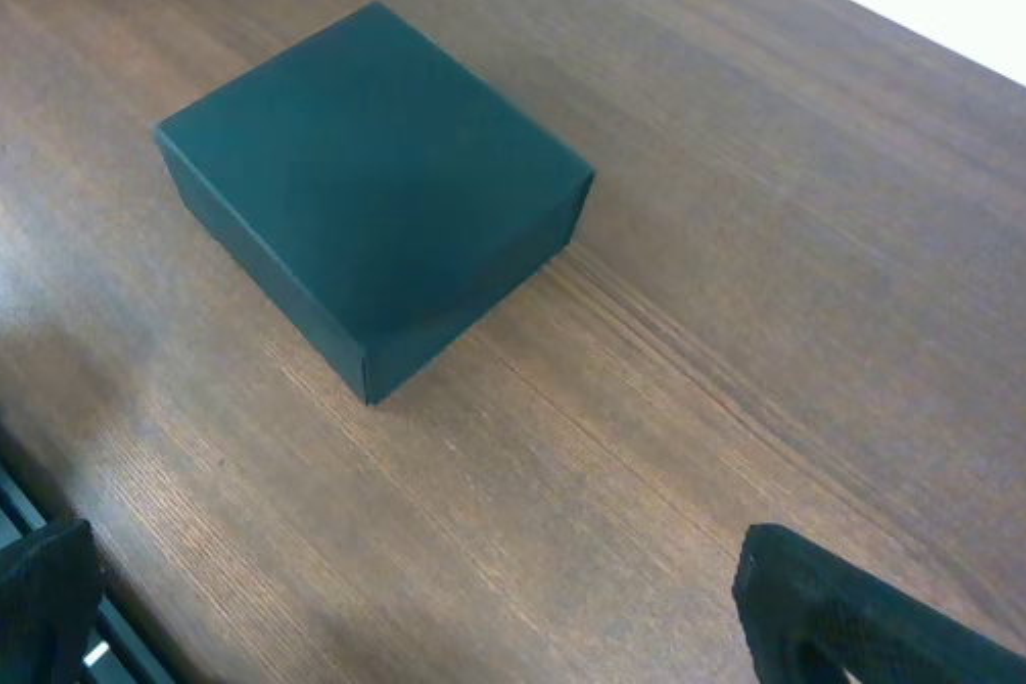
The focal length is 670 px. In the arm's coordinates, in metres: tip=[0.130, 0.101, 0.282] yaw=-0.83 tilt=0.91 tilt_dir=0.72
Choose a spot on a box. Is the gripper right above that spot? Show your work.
Box: at (379, 186)
Where the gripper would land: (406, 632)
Offset right in the picture: about -0.020 m
Offset up in the picture: about 0.233 m
Picture right, in the arm's axes = (cos(yaw), sin(yaw)) = (cos(-0.83), sin(-0.83)) = (0.675, -0.738)
Picture up, in the arm's axes = (-sin(yaw), cos(yaw)) = (0.738, 0.675)
Move = offset right * picture right + offset up * picture up = -0.020 * (0.675, -0.738) + 0.233 * (0.738, 0.675) = (0.158, 0.172) m
Target = tip + move = (0.130, 0.101) + (0.158, 0.172) = (0.288, 0.273) m
Distance to move = sqrt(0.158^2 + 0.172^2) = 0.234 m
Lined up (within 0.02 m)? 0.234 >= 0.02, so no
